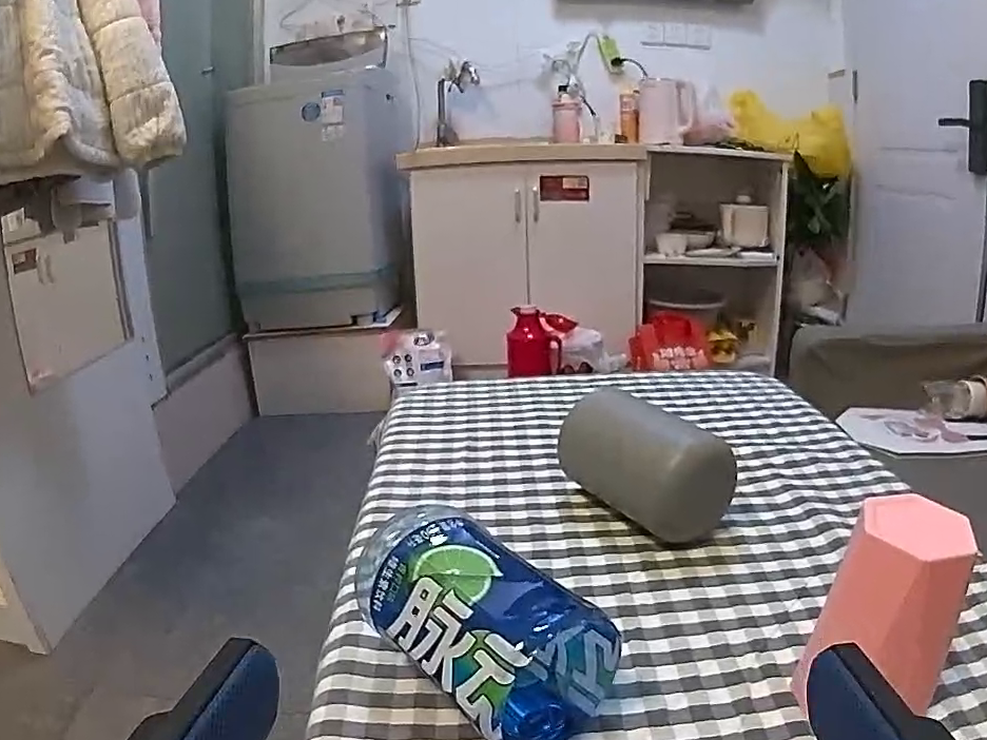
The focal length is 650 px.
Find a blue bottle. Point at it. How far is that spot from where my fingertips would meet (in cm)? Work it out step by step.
Where the fingertips would meet: pixel (540, 631), depth ≈ 13.1 cm
Blue bottle: pixel (525, 656), depth ≈ 21.7 cm
Forward = object depth − fingertip depth = 21.7 − 13.1 = 8.6 cm
Right of the fingertips ≈ -0.5 cm
Down from the fingertips ≈ 3.2 cm
Distance = √(forward² + right² + down²) = √(8.6² + (-0.5)² + 3.2²) = 9.2 cm
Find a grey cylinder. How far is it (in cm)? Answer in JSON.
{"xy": [660, 470], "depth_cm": 36.3}
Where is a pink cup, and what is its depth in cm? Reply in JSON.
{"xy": [901, 585], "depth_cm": 20.8}
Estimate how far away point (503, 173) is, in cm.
182.5
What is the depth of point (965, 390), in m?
1.054
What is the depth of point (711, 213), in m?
2.087
